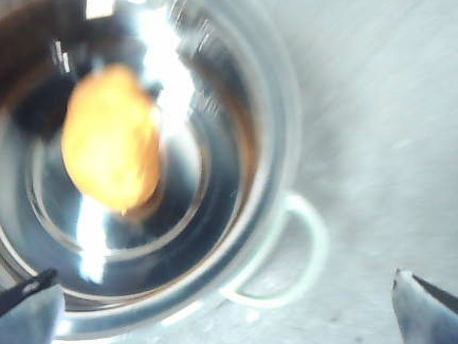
When the wrist drifts right in the image from above the side handle @ x=297, y=255, is it going toward or away from the potato @ x=112, y=139?
away from
A tool is carried from the side handle @ x=297, y=255 straight over to the potato @ x=112, y=139. Does it head left or right in the picture?
left
